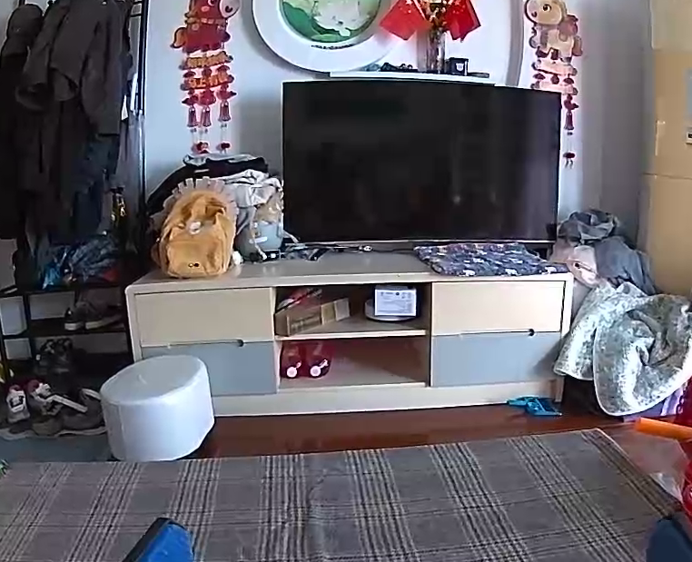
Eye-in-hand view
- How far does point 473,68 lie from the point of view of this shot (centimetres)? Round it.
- around 219 centimetres
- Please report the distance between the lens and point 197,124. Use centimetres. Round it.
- around 219 centimetres
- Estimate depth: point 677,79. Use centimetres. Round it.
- around 182 centimetres
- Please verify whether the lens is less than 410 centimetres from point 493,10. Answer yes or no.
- yes
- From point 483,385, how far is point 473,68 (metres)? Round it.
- around 1.30 metres
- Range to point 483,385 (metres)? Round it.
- around 1.85 metres
